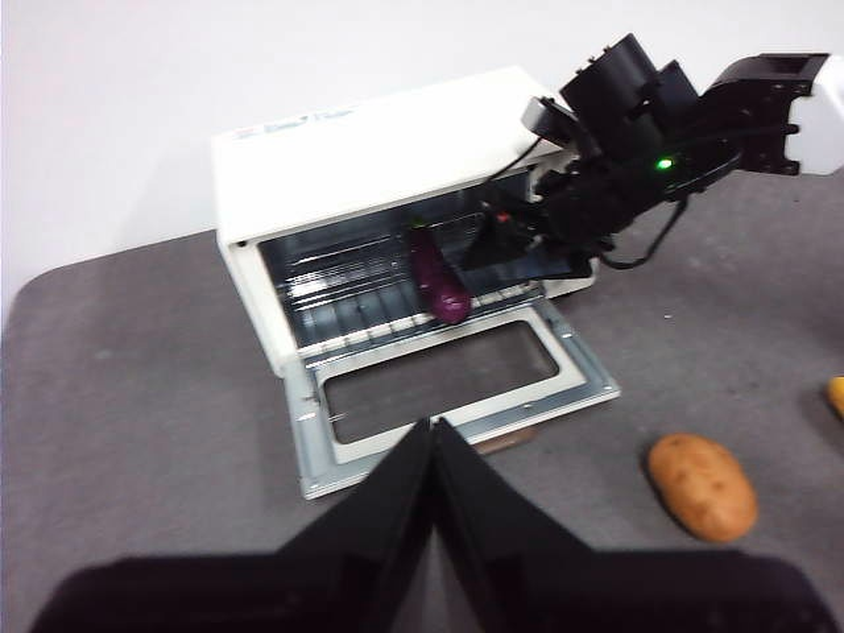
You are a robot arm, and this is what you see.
Question: What gripper opening do I need for the eggplant near (438, 277)? Use mm. Just the number.
Answer: 39

Question: I'd like the distance from the camera to the eggplant near (438, 277). Use mm. Just the number.
Answer: 569

Question: What distance is the dropped door near (435, 394) from the camera at? Use mm. Just the number.
Answer: 619

